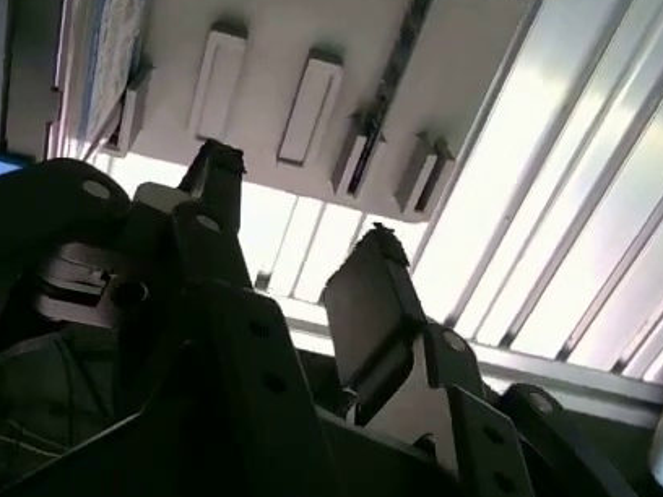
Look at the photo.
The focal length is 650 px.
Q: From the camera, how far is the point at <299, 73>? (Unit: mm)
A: Approx. 313 mm.
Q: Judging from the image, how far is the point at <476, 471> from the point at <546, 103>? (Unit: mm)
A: Approx. 290 mm.
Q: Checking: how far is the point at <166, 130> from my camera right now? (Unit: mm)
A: Approx. 323 mm.
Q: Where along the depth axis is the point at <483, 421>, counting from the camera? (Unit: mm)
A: Approx. 98 mm.
